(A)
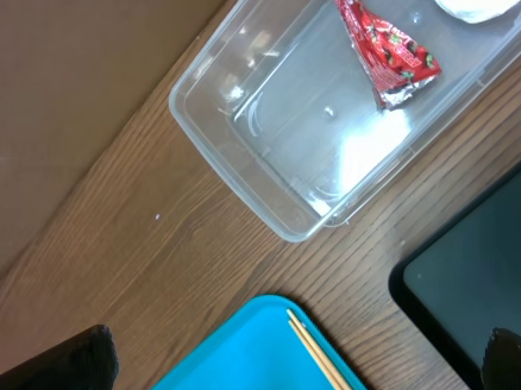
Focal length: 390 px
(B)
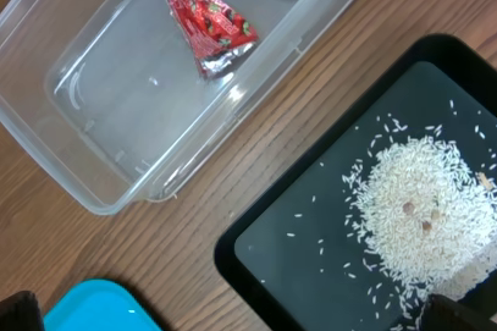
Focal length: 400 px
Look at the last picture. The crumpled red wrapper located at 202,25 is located 321 millimetres from the end effector's fingertips.
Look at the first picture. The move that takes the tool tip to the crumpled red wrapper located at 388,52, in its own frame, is 86 millimetres right, 52 millimetres up and 332 millimetres forward.
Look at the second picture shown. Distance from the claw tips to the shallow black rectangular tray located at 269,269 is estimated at 284 millimetres.
